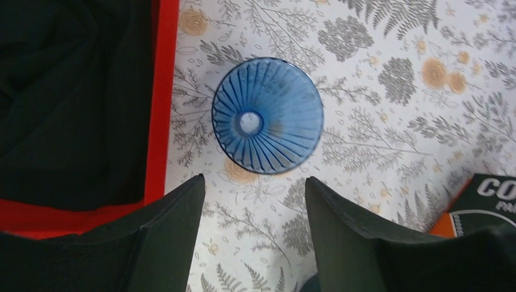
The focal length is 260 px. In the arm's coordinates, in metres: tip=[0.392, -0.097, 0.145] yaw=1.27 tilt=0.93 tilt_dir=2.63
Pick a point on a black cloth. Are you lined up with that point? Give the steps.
Black cloth: pixel (76, 42)
Spot straight below the gripper: (223, 169)
Offset right in the picture: about -0.122 m
Offset up in the picture: about 0.102 m
Picture right, in the arm's axes = (cos(yaw), sin(yaw)) = (cos(1.27), sin(1.27)) = (0.296, 0.955)
Picture up, in the arm's axes = (-sin(yaw), cos(yaw)) = (-0.955, 0.296)
Move = offset right * picture right + offset up * picture up = -0.122 * (0.296, 0.955) + 0.102 * (-0.955, 0.296) = (-0.134, -0.086) m
Goal = tip + move = (0.392, -0.097) + (-0.134, -0.086) = (0.258, -0.183) m
Length of the move = sqrt((-0.134)^2 + (-0.086)^2) = 0.159 m
Lined up (within 0.02 m)? 0.159 >= 0.02, so no
